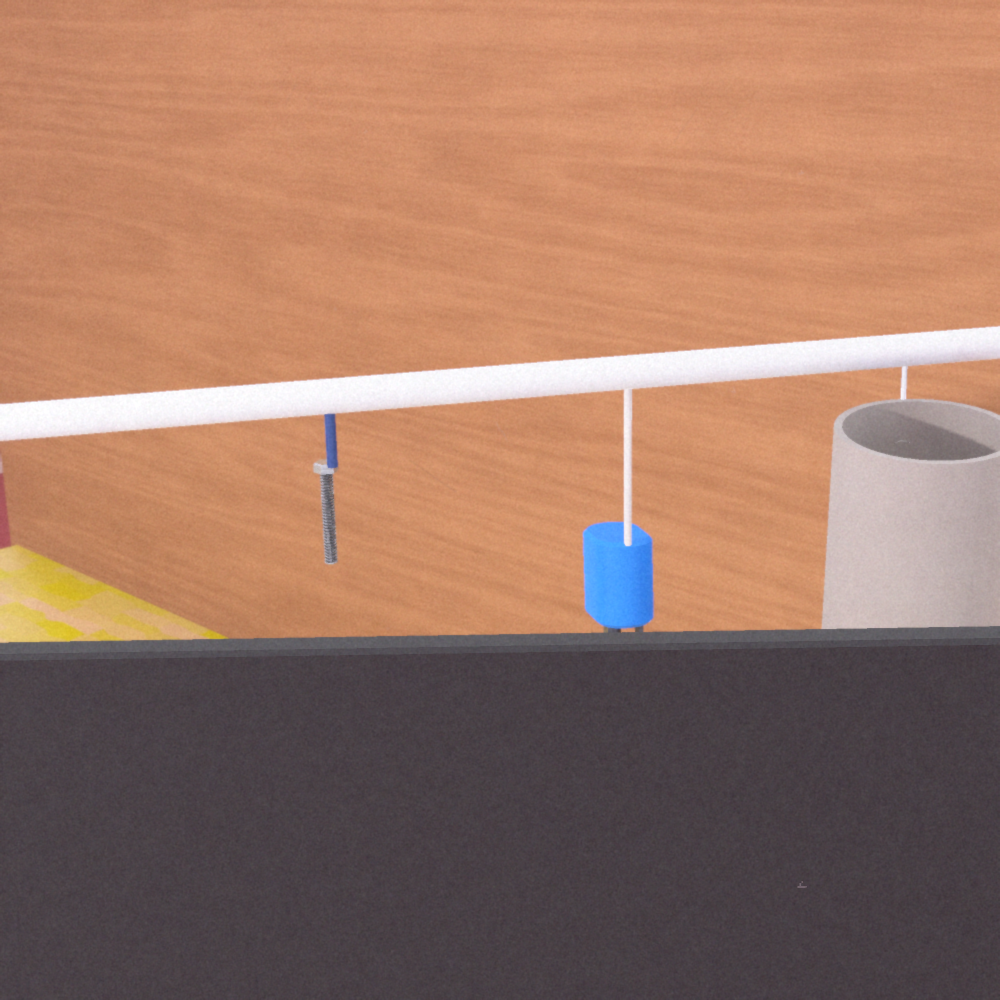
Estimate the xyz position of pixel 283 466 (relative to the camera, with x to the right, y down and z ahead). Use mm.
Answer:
(-166, -26, 1348)

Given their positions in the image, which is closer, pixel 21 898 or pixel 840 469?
pixel 21 898

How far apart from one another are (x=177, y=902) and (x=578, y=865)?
82 millimetres

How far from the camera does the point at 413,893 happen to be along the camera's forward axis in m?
0.358

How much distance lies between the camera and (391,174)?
3.867 feet

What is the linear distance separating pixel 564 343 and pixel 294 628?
407mm

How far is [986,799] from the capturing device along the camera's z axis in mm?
350

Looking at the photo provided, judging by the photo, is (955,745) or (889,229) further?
(889,229)

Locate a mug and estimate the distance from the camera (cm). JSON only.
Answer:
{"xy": [913, 517], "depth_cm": 61.9}

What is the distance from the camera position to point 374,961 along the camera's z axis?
0.363 m

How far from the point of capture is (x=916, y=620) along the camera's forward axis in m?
0.634

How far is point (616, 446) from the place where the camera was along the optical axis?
1.085 m

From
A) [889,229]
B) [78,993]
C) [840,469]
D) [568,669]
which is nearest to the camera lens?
[568,669]

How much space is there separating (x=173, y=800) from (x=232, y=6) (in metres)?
1.008

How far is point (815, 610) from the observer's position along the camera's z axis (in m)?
1.001

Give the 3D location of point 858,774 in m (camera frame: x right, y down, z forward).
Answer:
(0.071, 0.055, 0.348)

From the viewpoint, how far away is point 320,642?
34.6 cm

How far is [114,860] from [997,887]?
0.179 meters
